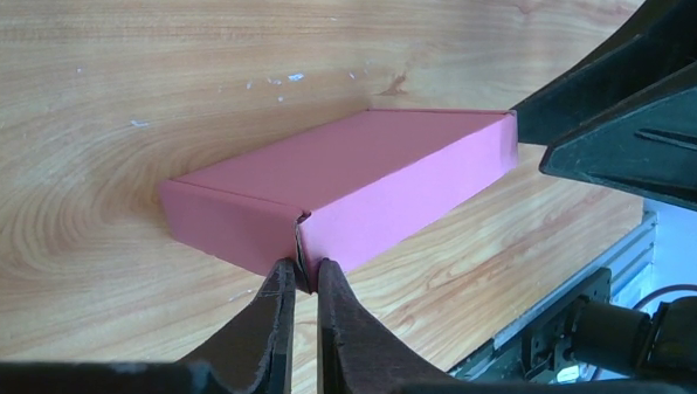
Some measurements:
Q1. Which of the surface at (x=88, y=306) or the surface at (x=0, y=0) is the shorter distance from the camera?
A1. the surface at (x=0, y=0)

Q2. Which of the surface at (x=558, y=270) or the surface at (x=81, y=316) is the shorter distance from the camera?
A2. the surface at (x=81, y=316)

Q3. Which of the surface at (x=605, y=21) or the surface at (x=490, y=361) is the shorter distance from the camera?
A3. the surface at (x=490, y=361)

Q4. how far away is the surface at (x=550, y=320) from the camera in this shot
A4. 47.0cm

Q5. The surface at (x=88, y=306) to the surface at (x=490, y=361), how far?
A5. 33.2cm

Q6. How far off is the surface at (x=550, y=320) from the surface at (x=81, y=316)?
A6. 41.3cm

